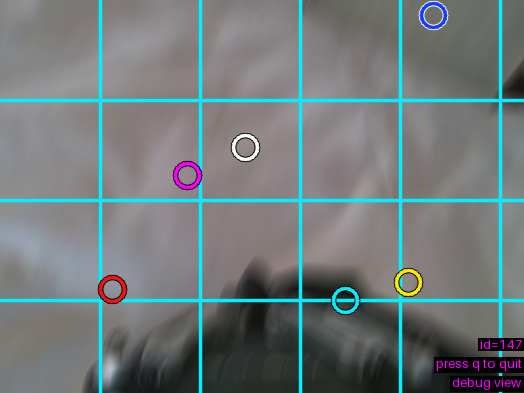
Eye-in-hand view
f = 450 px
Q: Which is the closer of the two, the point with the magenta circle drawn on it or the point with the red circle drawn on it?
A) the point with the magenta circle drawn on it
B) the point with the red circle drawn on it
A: B)
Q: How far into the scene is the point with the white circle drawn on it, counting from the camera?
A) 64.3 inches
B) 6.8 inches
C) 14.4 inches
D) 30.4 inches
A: C)
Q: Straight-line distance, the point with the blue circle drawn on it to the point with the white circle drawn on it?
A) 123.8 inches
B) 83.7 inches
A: A)
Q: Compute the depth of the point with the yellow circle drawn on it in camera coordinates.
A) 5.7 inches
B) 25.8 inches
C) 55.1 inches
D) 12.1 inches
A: D)
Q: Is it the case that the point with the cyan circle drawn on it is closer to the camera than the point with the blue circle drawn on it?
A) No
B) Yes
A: B)
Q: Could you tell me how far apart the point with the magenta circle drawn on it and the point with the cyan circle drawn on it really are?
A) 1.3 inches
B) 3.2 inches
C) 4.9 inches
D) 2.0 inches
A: C)
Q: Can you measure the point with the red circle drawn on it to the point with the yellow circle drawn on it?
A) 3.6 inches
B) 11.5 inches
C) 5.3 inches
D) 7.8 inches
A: D)
